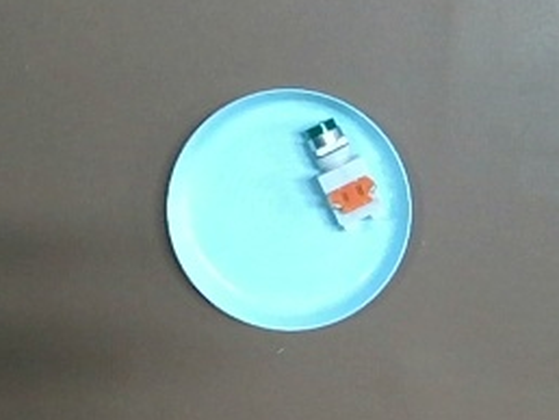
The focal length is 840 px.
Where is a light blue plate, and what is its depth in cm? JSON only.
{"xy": [261, 245], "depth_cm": 64.6}
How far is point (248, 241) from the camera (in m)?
0.65
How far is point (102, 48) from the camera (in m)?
0.63
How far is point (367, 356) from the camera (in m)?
0.66
